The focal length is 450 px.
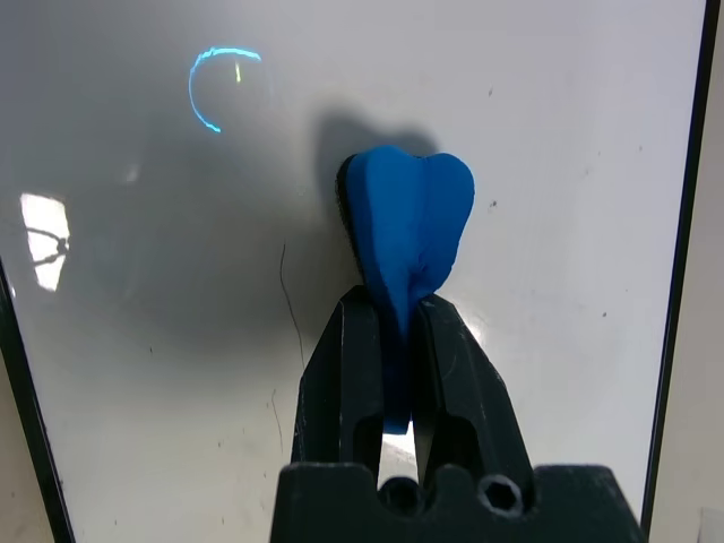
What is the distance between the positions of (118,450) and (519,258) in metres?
0.134

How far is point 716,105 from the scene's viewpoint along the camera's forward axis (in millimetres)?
143

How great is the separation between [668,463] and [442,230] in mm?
163

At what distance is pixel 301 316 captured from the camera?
13.0cm

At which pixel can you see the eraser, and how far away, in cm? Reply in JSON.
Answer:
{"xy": [407, 215], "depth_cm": 11.2}

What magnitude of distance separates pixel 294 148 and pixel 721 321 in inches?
7.00

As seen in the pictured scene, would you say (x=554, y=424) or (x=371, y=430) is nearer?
(x=371, y=430)

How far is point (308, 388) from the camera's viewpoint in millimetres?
85

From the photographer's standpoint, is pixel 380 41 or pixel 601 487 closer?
pixel 601 487

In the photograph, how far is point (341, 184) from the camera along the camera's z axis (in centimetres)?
12.2

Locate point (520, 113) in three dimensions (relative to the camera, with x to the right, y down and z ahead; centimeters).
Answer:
(4.8, -4.6, 12.9)

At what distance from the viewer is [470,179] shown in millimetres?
119

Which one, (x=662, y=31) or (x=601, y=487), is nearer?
(x=601, y=487)

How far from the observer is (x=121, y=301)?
116mm

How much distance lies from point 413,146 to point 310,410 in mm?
79

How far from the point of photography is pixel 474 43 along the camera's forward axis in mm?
121

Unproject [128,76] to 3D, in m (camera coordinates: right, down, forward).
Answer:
(-0.054, -0.046, 0.105)

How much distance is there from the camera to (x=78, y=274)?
11.2 cm
